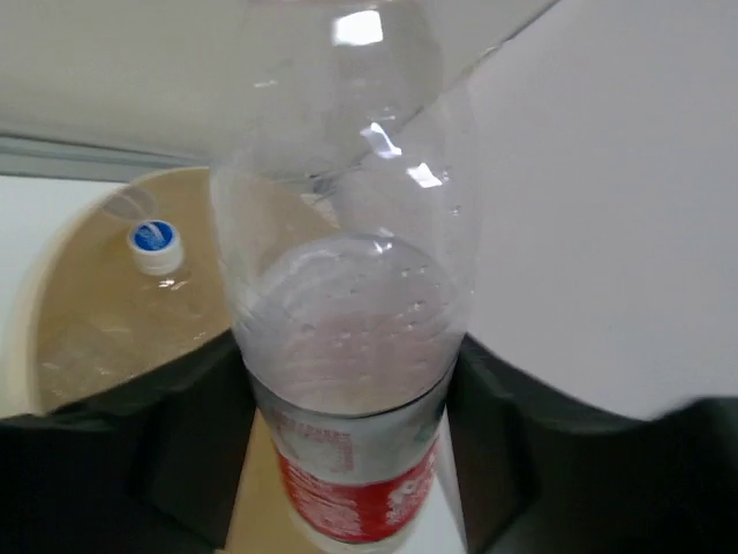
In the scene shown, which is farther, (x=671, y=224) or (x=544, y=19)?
(x=544, y=19)

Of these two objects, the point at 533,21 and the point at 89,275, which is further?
the point at 533,21

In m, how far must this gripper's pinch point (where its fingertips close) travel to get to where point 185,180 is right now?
0.169

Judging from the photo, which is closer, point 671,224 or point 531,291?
point 671,224

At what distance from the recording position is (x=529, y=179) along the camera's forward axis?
0.574m

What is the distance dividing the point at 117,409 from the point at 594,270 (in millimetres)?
555

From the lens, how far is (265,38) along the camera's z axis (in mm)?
434

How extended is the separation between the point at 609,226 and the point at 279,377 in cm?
51.5

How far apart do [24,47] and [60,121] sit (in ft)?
0.321

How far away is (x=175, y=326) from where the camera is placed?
328 mm

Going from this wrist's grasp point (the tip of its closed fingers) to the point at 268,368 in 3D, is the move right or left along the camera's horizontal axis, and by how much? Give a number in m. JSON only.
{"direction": "left", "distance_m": 0.019}

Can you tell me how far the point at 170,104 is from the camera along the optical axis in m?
0.477

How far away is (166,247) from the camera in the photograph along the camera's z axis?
0.282 m

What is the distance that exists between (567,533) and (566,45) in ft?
1.976

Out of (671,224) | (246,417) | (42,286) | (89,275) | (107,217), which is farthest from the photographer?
(671,224)

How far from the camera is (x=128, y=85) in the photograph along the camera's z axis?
1.412 feet

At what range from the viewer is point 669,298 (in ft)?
1.602

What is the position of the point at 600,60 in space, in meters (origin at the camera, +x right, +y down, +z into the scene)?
(0.264, -0.252, 0.512)

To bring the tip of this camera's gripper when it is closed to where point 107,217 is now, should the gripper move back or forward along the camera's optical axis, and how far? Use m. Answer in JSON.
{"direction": "forward", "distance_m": 0.079}

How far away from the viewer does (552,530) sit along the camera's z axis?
66 millimetres

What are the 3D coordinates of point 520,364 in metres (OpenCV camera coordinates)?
(0.201, 0.110, 0.598)

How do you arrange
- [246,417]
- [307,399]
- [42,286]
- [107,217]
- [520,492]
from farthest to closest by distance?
[107,217], [42,286], [246,417], [307,399], [520,492]

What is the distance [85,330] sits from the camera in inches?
12.79

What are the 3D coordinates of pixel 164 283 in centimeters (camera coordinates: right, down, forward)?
(-13.6, 0.1, 30.1)

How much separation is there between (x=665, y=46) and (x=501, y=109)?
0.606 ft

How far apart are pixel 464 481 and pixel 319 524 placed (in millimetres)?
50

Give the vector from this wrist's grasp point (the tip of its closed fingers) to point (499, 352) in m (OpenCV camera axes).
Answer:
(0.184, 0.080, 0.466)
